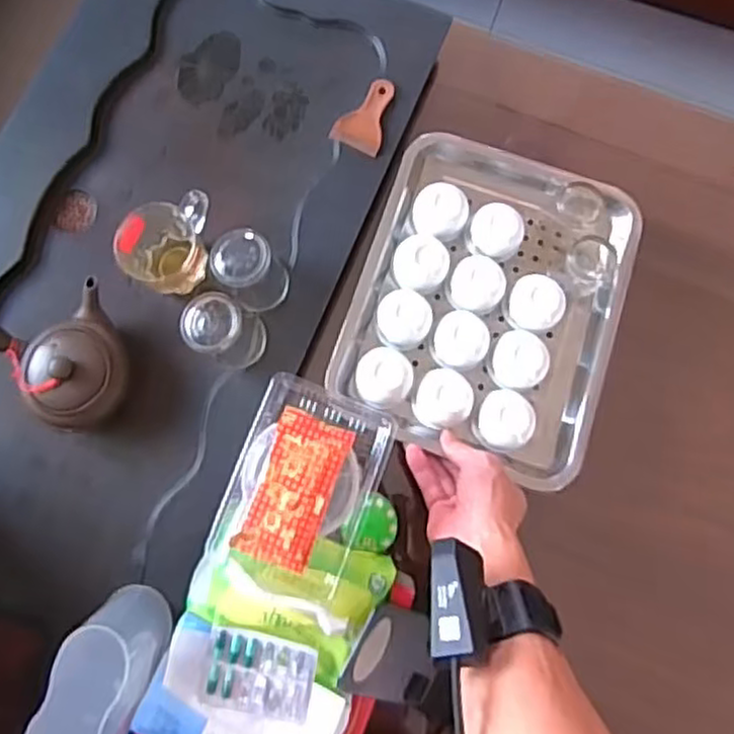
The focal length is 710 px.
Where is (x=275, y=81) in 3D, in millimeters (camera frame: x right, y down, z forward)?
(-92, -289, 670)

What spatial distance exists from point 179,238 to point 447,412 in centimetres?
28.8

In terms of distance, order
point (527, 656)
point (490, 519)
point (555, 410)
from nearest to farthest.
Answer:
point (527, 656) → point (490, 519) → point (555, 410)

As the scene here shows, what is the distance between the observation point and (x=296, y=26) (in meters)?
0.672

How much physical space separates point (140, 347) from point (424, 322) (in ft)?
0.853

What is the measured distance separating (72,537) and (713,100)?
129.6cm

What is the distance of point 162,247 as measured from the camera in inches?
25.14

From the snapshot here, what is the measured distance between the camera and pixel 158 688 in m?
0.547

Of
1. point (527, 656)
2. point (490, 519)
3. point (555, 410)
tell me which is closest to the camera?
point (527, 656)

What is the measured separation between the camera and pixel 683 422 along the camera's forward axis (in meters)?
0.764

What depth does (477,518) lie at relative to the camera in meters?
0.547

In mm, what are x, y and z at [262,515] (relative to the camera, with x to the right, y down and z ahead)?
(-75, 98, 514)

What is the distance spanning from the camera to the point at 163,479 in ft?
2.082

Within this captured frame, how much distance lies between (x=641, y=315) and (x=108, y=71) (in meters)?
0.607

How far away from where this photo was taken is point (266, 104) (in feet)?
2.189

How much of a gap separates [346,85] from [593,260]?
28.7cm

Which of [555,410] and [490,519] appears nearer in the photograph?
[490,519]

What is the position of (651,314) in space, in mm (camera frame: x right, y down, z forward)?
(297, -64, 772)

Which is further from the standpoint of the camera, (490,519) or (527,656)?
(490,519)

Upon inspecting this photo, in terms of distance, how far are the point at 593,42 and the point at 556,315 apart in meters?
0.901

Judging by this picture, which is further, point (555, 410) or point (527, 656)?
point (555, 410)

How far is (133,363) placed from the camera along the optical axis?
2.112 feet

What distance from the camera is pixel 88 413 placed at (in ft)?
1.961
